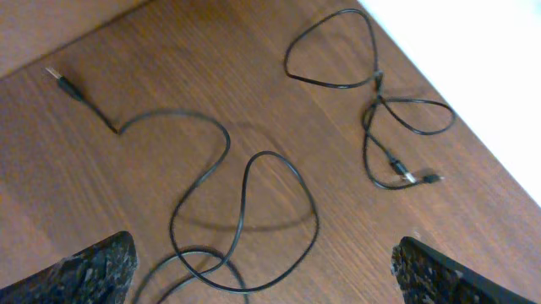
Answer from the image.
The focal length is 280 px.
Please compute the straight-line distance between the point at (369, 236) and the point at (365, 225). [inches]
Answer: 0.5
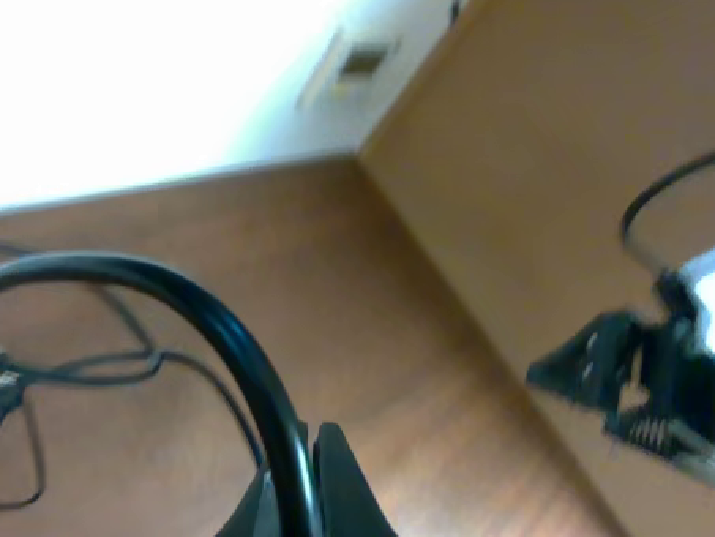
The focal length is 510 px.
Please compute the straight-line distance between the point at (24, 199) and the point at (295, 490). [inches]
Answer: 25.1
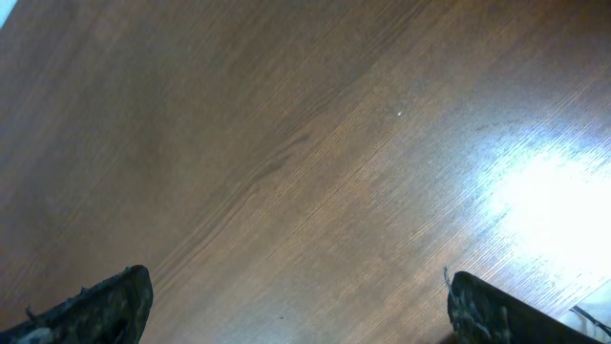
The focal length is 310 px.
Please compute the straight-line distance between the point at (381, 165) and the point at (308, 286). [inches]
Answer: 7.4
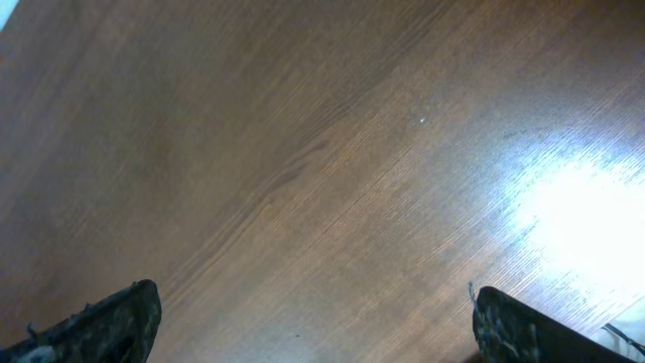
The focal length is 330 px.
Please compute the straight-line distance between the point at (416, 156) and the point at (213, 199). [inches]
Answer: 10.2
